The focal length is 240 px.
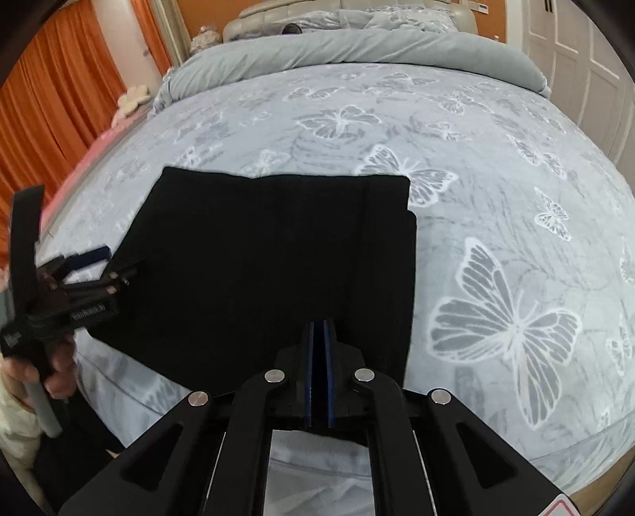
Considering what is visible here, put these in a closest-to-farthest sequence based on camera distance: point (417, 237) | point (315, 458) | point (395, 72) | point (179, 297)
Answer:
point (315, 458) → point (179, 297) → point (417, 237) → point (395, 72)

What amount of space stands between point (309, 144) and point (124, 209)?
36.6 cm

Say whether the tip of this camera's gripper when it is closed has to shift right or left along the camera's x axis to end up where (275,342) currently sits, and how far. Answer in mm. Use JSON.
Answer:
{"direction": "left", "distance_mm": 28}

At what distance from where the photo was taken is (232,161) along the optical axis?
33.6cm

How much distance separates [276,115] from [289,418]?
19.58 inches

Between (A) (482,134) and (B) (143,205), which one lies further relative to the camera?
(A) (482,134)

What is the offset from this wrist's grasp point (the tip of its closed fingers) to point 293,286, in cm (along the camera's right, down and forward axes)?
(-1.8, -2.4, 3.4)

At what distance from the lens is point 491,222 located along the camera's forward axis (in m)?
0.197

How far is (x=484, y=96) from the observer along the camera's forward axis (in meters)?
0.387

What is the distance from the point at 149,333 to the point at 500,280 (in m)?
0.296

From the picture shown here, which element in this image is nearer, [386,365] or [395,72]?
[386,365]

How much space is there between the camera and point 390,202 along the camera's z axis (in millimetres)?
175

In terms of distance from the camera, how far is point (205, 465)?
0.150 ft

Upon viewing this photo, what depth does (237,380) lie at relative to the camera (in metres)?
0.144

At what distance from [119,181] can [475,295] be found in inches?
29.13

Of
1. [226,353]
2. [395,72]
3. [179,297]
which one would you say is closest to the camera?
[226,353]

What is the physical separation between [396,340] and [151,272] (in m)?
0.206

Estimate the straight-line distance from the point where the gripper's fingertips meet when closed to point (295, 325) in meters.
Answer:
0.027

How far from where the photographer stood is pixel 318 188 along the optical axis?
0.193 metres

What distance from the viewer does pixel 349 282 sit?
154mm

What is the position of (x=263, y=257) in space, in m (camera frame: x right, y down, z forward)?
(-0.040, -0.007, 0.179)

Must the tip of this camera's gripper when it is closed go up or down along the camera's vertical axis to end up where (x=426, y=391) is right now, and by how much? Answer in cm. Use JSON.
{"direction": "down", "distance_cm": 4.5}

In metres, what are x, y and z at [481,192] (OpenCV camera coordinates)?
(0.178, -0.082, 0.219)

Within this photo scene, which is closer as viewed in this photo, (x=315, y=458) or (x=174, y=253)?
(x=315, y=458)

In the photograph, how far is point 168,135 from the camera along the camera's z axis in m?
0.535

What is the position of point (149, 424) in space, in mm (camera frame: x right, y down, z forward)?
(-143, 133, 140)

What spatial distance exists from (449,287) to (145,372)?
0.892 ft
